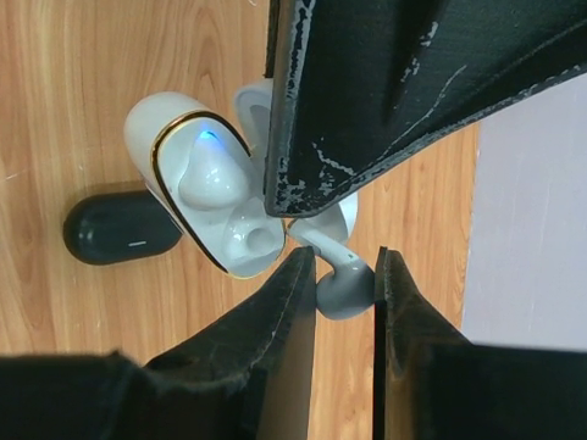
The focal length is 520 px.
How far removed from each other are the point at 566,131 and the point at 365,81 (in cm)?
45.7

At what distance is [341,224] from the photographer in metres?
0.136

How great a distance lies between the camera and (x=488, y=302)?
579mm

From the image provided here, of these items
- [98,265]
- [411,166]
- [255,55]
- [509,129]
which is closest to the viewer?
[98,265]

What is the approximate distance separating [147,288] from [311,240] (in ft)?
0.756

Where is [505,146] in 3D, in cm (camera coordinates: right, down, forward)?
(22.5, -7.8, 52.9)

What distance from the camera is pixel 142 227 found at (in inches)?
12.09

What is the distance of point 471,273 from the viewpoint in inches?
23.22

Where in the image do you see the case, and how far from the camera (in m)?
(200, 184), 0.120 m

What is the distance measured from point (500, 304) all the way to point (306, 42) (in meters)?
0.549

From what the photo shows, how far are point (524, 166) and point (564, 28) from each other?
18.33 inches

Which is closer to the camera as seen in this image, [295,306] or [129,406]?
[129,406]

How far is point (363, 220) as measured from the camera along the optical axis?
460mm

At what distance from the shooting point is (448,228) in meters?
0.551

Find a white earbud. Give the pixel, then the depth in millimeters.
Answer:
[343, 290], 109 millimeters

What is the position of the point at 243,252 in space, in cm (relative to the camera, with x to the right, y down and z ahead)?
(-1.2, 0.8, 13.8)

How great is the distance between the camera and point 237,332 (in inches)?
3.53

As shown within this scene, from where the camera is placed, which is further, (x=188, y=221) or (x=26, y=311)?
(x=26, y=311)

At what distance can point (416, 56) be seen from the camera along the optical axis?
89mm
